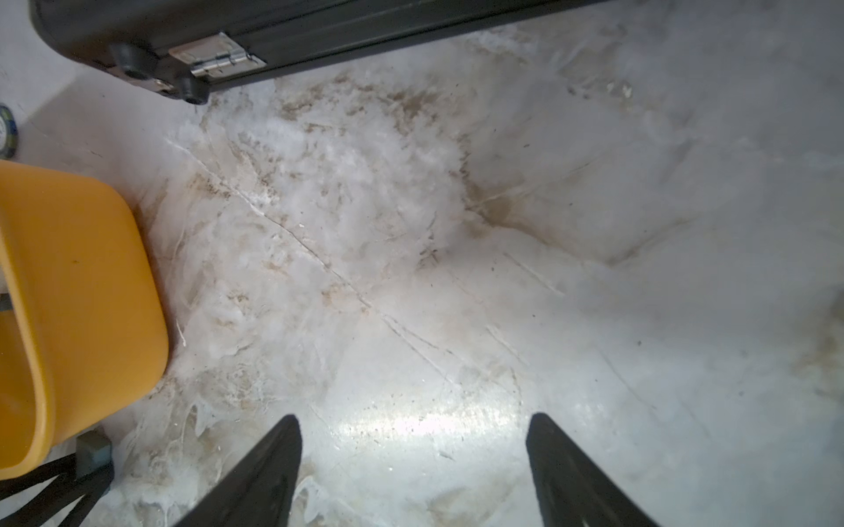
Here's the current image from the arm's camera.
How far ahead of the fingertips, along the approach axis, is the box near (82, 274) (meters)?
0.077 meters ahead.
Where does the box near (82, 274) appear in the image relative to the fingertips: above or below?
The box near (82, 274) appears above the fingertips in the image.
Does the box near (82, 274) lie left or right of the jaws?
I'd say left.
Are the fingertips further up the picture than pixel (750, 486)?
Yes.
